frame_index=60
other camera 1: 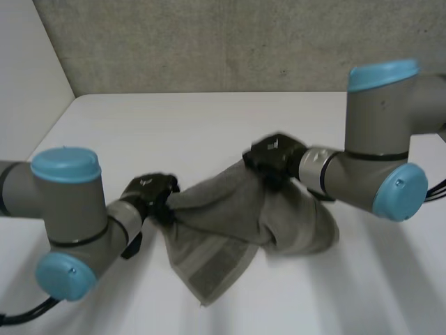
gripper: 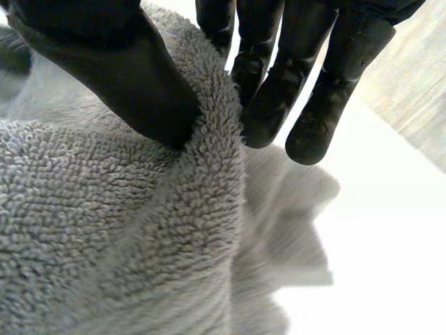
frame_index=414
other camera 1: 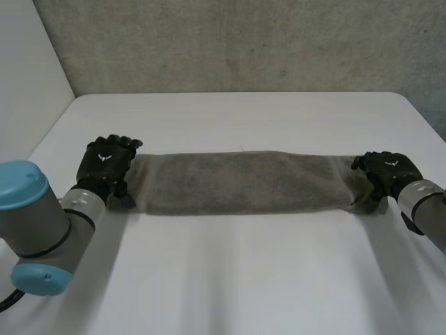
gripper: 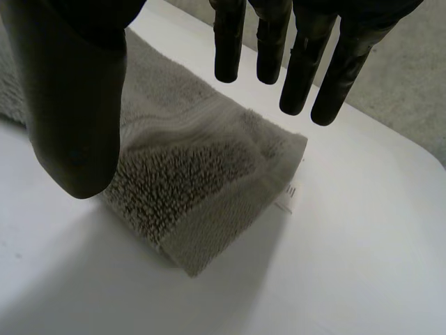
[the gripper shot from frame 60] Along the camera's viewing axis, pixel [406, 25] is 53.0 centimeters out.
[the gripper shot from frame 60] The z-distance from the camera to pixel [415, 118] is 53.5 centimeters.
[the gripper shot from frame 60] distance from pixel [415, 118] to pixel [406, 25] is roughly 18.4 centimeters
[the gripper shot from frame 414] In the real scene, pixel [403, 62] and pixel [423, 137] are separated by 16.1 centimeters, point to point.
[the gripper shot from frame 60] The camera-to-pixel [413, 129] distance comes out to 53.8 centimeters.
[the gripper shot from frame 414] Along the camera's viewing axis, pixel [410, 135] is 56.6 centimeters out.
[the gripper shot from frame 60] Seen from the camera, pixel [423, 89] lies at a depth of 51.8 centimeters.
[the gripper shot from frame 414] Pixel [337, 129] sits 47.0 centimeters from the camera.
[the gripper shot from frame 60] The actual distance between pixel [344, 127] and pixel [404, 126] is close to 17.4 centimeters.
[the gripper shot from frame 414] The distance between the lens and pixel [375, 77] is 54.7 centimeters.
